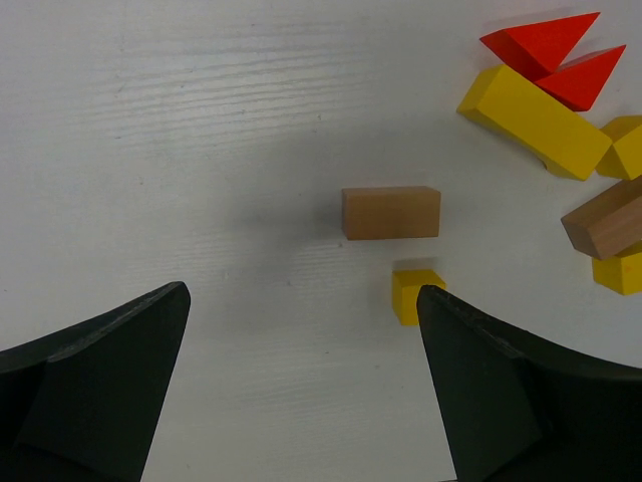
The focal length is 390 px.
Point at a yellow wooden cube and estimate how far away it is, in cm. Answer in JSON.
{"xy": [620, 163], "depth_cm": 20.7}
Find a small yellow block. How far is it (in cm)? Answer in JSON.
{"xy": [503, 100], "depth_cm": 19.3}
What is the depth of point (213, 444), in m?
0.271
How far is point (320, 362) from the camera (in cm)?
25.7
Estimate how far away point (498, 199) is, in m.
0.232
